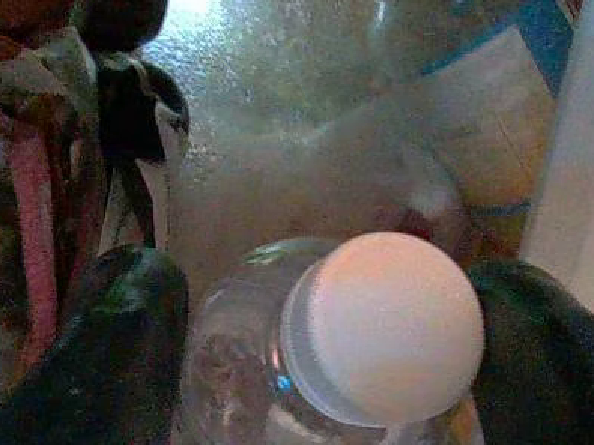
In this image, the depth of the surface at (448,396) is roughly 8.9 centimeters.
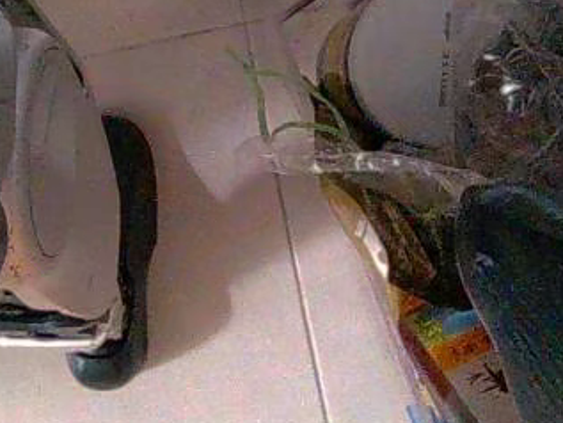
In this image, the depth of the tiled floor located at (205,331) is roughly 57.1 centimeters.
